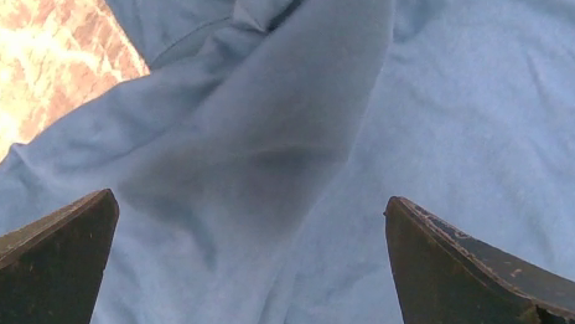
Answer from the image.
fingertip-to-garment @ (419, 20) distance: 23.2 cm.
